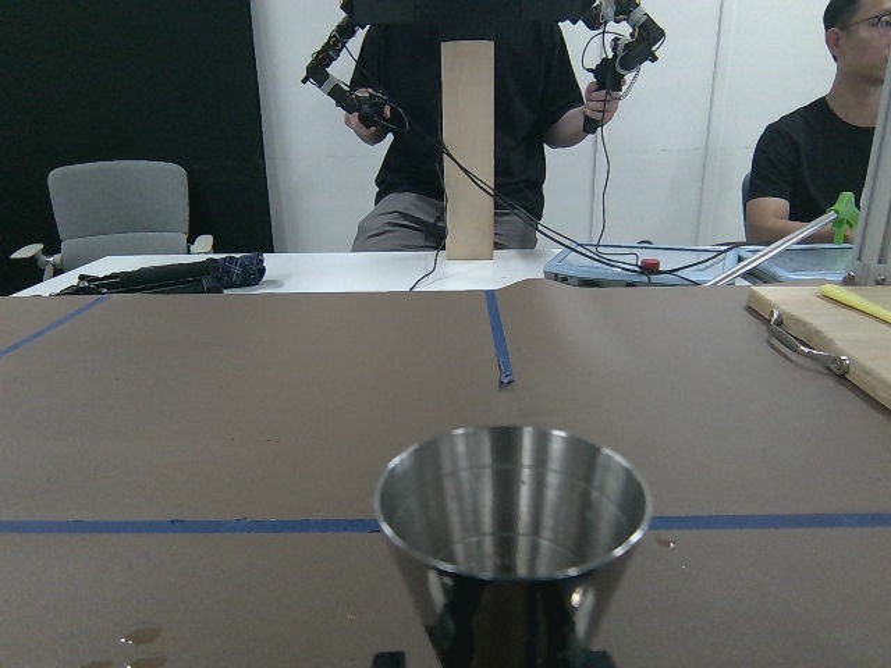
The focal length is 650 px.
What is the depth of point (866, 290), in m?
0.58
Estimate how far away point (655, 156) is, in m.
2.46
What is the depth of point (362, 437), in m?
0.38
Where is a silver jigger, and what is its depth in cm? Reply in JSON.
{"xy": [511, 525], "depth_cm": 13.8}
